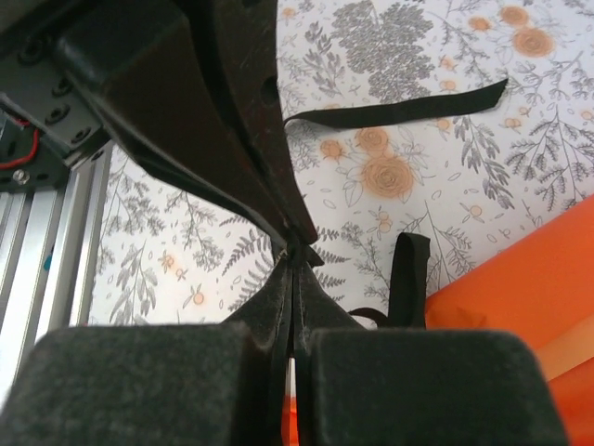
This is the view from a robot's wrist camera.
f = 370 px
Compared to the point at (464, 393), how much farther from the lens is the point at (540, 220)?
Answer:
264 mm
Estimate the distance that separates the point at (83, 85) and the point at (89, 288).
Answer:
281 mm
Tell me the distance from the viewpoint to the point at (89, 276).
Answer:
303 mm
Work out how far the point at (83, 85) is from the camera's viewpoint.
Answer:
64 mm
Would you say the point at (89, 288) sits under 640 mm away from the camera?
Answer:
yes
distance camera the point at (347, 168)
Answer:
325 mm
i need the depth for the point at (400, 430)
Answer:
29 mm
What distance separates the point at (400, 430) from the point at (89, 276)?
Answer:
330 mm
